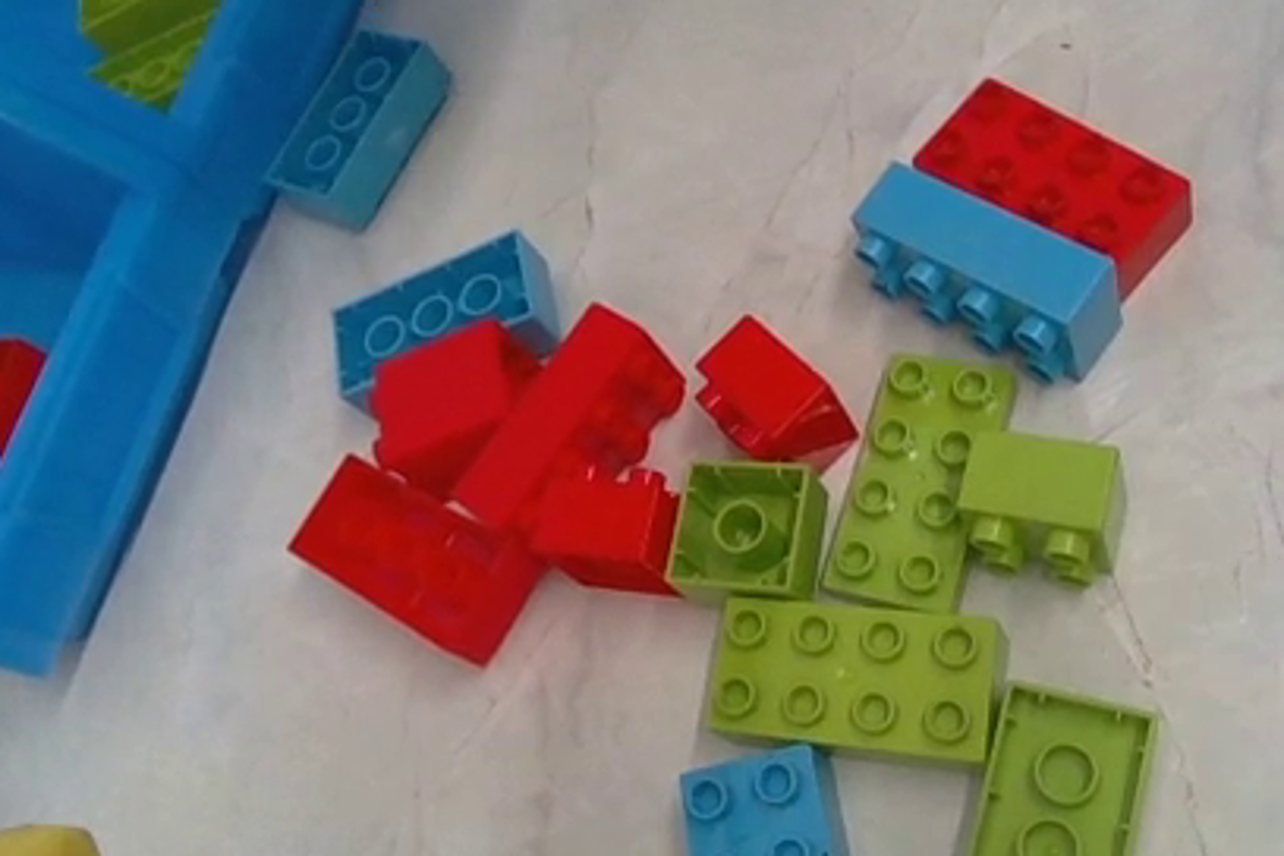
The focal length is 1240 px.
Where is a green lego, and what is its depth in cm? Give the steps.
Pixel: (1046, 498)
Edge pixels: (962, 493), (1121, 519)
Size in the image = sqrt((1121 - 962)**2 + (519 - 493)**2) = 161 px
Actual size ~ 3.3 cm
Depth = focal length * actual size / size in the image = 1240 * 3.3 / 161 = 25.4 cm
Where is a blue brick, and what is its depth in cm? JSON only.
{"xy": [769, 844], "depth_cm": 26.2}
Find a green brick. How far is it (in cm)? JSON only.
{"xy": [1068, 766], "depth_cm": 26.1}
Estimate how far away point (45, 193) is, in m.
0.38
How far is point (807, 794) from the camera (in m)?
0.27
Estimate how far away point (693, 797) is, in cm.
27.4
